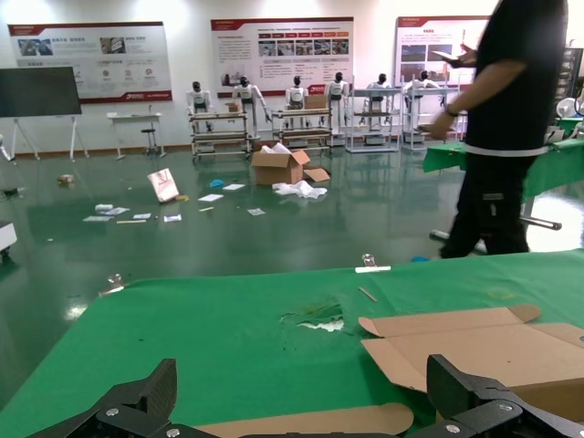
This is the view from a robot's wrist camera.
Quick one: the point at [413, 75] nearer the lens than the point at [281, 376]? No.
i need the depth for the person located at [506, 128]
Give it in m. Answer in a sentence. From where the picture was taken, the person located at [506, 128] is about 1.41 m away.
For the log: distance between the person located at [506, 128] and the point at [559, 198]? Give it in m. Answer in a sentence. From the person located at [506, 128] to the point at [559, 198] it is 2.87 m.
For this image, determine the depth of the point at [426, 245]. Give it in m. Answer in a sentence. Seen from the camera, the point at [426, 245] lies at a depth of 2.79 m.
